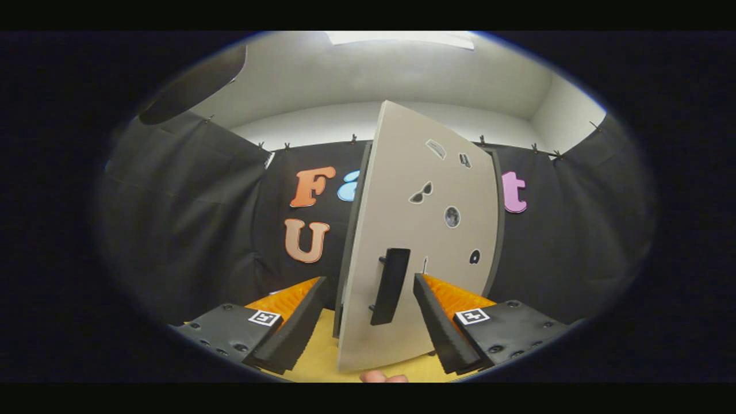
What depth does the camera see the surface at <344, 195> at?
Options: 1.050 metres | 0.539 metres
1.050 metres

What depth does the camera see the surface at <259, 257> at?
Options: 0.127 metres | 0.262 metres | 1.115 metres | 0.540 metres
1.115 metres

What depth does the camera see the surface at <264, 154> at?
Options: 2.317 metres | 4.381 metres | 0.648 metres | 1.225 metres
1.225 metres

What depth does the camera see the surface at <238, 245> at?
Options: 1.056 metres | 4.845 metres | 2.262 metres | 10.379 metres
1.056 metres

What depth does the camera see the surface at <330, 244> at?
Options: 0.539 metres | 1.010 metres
1.010 metres

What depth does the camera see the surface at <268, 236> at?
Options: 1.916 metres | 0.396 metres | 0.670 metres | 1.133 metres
1.133 metres

